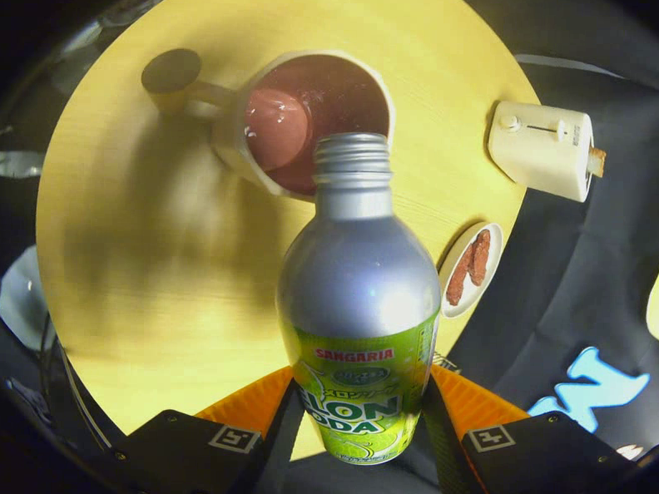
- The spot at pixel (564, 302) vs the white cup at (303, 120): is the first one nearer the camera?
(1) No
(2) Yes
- 1
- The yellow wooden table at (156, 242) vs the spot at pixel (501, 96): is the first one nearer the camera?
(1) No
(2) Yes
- 2
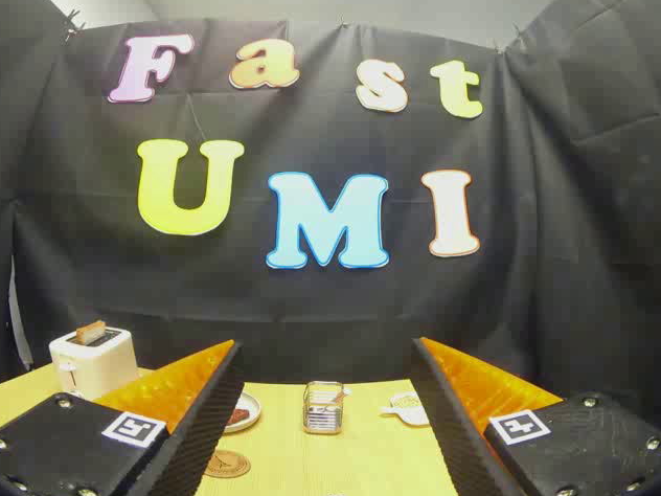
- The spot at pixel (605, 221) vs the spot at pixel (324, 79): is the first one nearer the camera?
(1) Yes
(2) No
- 1
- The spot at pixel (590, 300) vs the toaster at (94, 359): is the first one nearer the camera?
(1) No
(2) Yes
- 1
